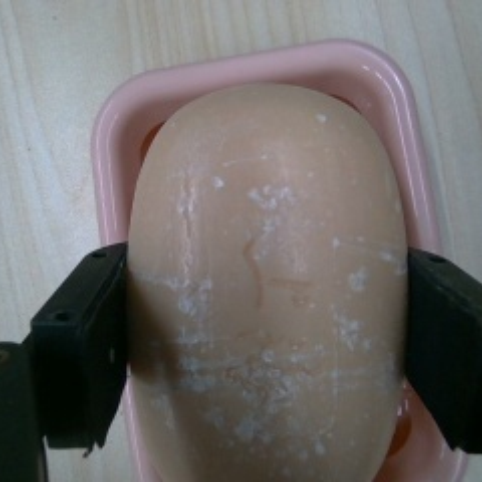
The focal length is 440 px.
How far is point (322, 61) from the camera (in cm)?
11.1
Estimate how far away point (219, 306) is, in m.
0.074
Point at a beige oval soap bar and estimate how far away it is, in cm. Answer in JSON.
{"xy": [268, 284], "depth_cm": 7.4}
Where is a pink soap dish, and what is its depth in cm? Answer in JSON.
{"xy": [338, 67], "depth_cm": 11.0}
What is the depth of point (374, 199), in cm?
7.9
